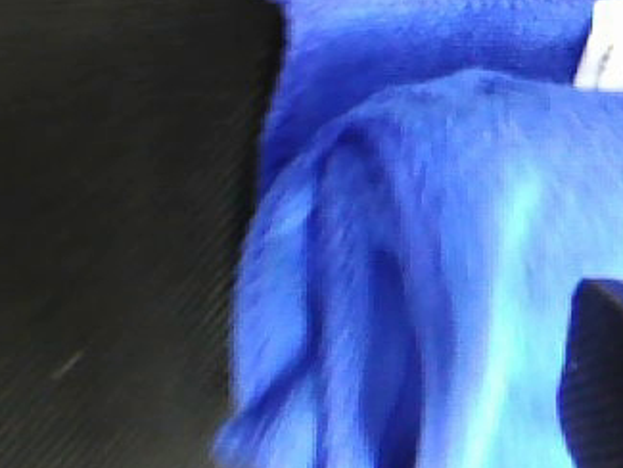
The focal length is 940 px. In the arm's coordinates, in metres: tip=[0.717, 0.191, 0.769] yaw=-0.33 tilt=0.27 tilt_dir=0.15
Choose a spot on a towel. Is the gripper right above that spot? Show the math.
Towel: pixel (526, 238)
Where the gripper would land: (216, 242)
Error right in the image ~ 0.040 m
Error up in the image ~ 0.009 m
Image right, in the arm's axes = (cos(yaw), sin(yaw)) = (cos(-0.33), sin(-0.33)) = (0.946, -0.324)
Image up, in the arm's axes = (-sin(yaw), cos(yaw)) = (0.324, 0.946)
Move = error right * image right + error up * image up = 0.040 * (0.946, -0.324) + 0.009 * (0.324, 0.946) = (0.041, -0.004) m
New position = tip + move = (0.717, 0.191) + (0.041, -0.004) = (0.758, 0.187) m
Length of the move = sqrt(0.041**2 + (-0.004)**2) = 0.041 m
Lined up (within 0.02 m)? 0.041 >= 0.02, so no
